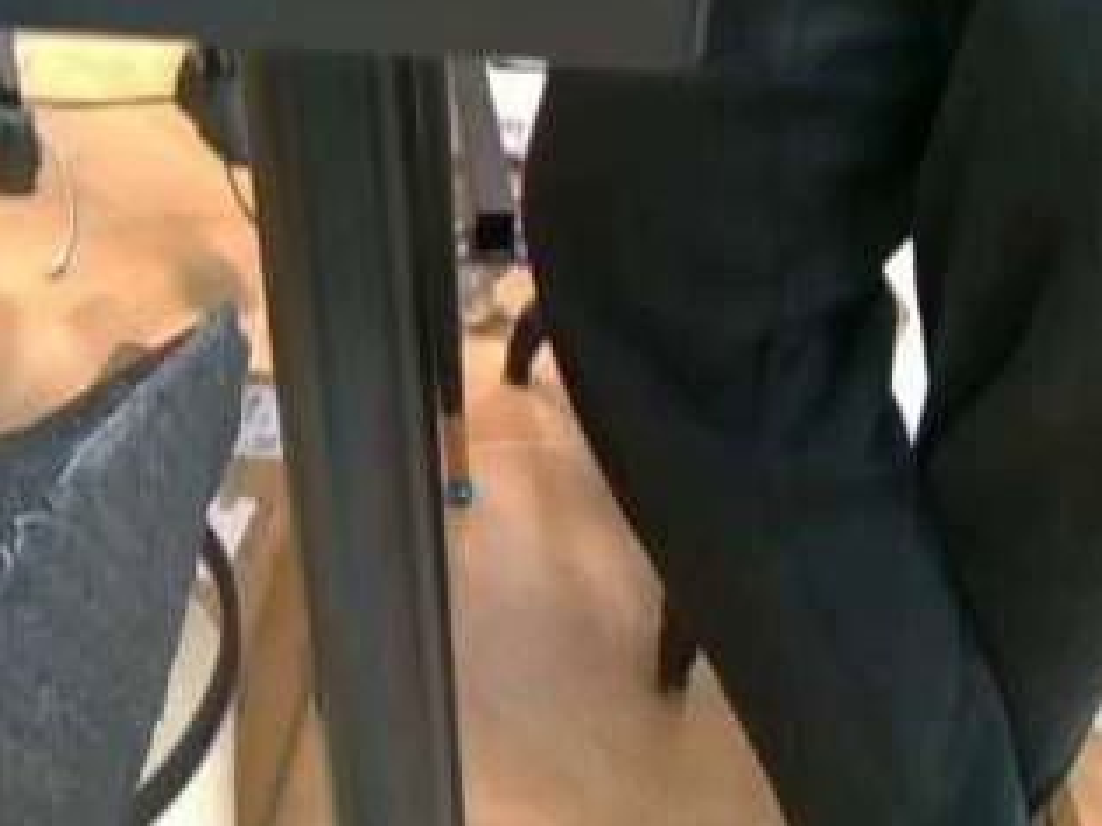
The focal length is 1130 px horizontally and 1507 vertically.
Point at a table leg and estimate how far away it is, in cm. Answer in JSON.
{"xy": [327, 117], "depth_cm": 26.1}
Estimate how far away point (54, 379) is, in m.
1.297
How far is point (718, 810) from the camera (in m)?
1.002
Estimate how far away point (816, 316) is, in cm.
52.9
